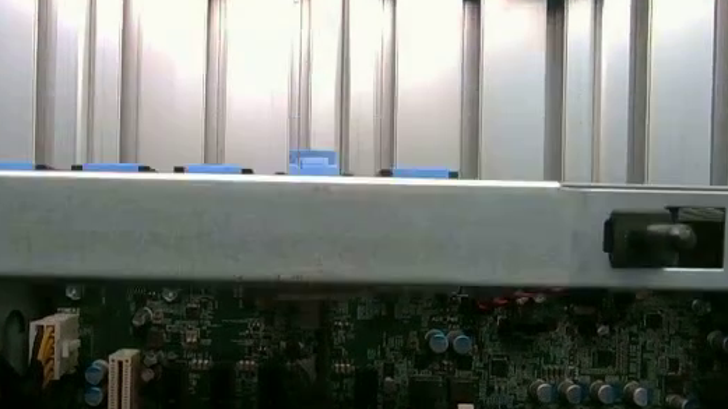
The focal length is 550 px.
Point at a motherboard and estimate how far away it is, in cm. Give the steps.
Position in the image: (559, 387)
Edge pixels: (53, 401), (695, 401)
Size in the image = 695 - 53 = 642 px
Actual size ≈ 27.4 cm
Depth = focal length × actual size / size in the image = 550 × 27.4 / 642 = 23.5 cm
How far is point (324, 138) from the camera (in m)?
0.254
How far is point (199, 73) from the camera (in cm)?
25.5
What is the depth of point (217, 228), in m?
0.087
